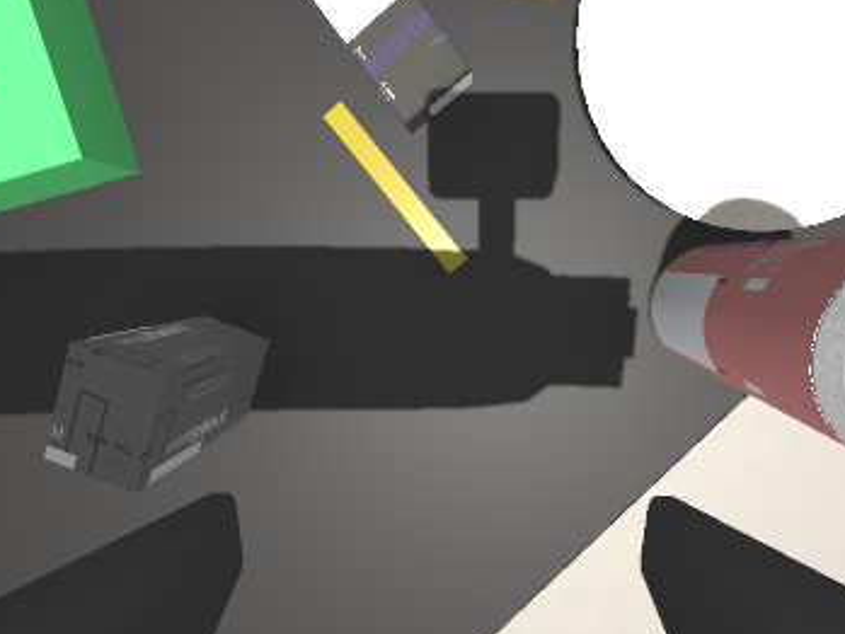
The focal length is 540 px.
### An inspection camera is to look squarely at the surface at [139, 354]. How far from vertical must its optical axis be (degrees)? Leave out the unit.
89

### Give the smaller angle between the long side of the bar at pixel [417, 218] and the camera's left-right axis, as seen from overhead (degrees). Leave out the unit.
50

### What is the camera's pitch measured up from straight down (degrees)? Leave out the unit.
10

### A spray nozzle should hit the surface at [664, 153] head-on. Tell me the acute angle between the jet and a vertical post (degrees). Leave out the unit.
27

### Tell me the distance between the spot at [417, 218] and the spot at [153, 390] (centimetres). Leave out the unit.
12.8

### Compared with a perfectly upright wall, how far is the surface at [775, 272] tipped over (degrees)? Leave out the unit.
0

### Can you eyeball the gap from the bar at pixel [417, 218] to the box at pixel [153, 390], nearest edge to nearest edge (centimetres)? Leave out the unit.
8.8

